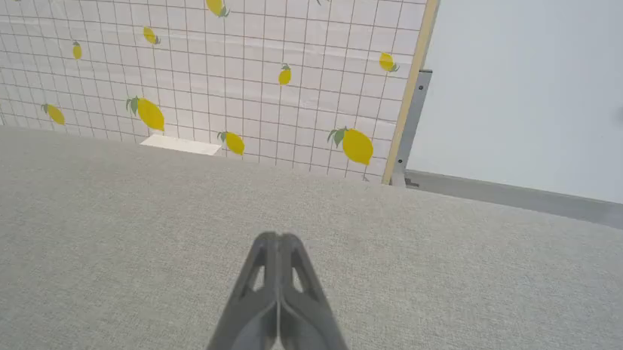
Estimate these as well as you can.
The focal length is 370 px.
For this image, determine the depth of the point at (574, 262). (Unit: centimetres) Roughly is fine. 39 centimetres, roughly.
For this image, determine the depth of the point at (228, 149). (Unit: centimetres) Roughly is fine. 103 centimetres or so.
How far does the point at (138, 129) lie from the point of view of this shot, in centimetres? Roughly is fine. I'd say 107 centimetres.
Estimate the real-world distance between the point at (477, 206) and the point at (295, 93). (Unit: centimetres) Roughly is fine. ~58 centimetres
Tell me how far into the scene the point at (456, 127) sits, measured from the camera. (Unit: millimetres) It's about 1074 millimetres away.
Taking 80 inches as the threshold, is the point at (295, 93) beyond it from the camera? No.
